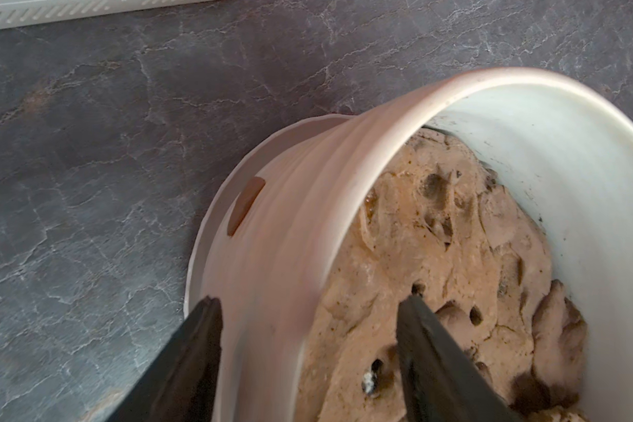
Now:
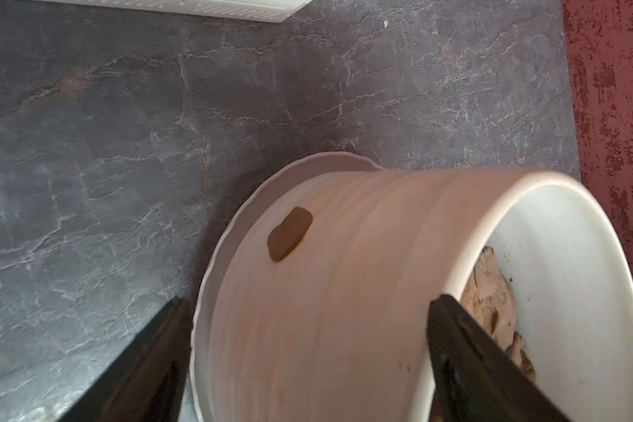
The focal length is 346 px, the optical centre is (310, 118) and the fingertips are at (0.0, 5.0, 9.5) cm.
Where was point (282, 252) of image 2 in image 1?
[234, 226]
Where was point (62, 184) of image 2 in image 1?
[41, 196]
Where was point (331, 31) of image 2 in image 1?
out of view
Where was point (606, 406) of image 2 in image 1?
out of view
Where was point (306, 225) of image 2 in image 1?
[256, 192]
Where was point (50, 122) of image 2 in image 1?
[19, 142]
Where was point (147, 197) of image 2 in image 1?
[127, 197]
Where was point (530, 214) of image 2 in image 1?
[530, 133]
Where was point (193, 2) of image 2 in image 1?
out of view
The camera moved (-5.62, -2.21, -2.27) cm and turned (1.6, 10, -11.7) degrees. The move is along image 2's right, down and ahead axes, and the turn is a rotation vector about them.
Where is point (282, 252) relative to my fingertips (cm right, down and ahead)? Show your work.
In image 1: (234, 226)
Lens distortion: small
With the camera's turn undone = (234, 226) rotated by (-1.6, -10, 11.7) degrees = (143, 218)
Parallax in x = 143 - 282 = -139 px
Pixels from centre = 143 - 310 = -167 px
Depth = (focal length × move right - pixels from centre × move ahead) / parallax = (346 × (-5.62) - (-167) × (-2.27)) / (-139) = (-1944.52 - 379.09) / (-139) = -2323.61 / (-139) = 16.7 cm
Right of the camera ≈ -1.3 cm
Down from the camera ≈ 6.1 cm
Offset = (right, down, depth) - fingertips = (-1.3, 6.1, 16.7) - (0.0, 5.0, 9.5) = (-1.3, 1.1, 7.2) cm
Between the fingers? no
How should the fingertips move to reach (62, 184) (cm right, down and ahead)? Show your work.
In image 1: (41, 196)
Lens distortion: small
With the camera's turn undone = (41, 196) rotated by (-1.6, -10, 11.7) degrees = (-88, 148)
Parallax in x = -88 - 62 = -150 px
Pixels from centre = -88 - 310 = -398 px
Depth = (focal length × move right - pixels from centre × move ahead) / parallax = (346 × (-5.62) - (-398) × (-2.27)) / (-150) = (-1944.52 - 903.46) / (-150) = -2847.98 / (-150) = 19.0 cm
Right of the camera ≈ -13.7 cm
Down from the camera ≈ 3.4 cm
Offset = (right, down, depth) - fingertips = (-13.7, 3.4, 19.0) - (0.0, 5.0, 9.5) = (-13.7, -1.6, 9.5) cm
Between the fingers? no
